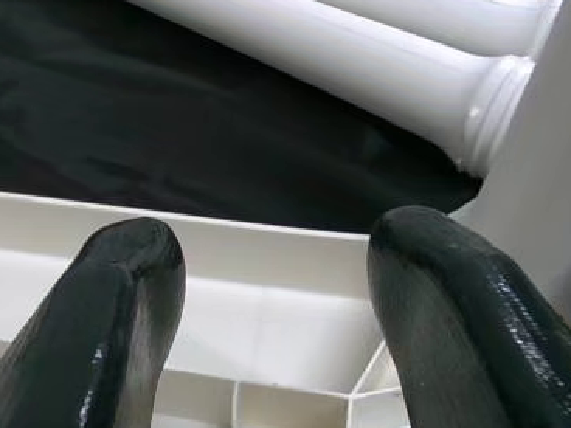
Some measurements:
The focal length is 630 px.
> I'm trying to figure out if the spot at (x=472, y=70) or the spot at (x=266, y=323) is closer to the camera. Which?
the spot at (x=266, y=323)
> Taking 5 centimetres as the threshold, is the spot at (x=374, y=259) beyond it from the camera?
yes
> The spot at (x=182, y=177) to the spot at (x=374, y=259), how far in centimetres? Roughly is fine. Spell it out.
twenty-three centimetres
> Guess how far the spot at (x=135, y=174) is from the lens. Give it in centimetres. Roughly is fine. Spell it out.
thirty-two centimetres
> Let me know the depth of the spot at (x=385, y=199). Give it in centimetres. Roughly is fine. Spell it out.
thirty-one centimetres
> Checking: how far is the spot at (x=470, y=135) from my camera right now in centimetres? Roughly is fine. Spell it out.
twenty-nine centimetres
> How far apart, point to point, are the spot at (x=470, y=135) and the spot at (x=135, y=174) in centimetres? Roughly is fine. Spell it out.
sixteen centimetres
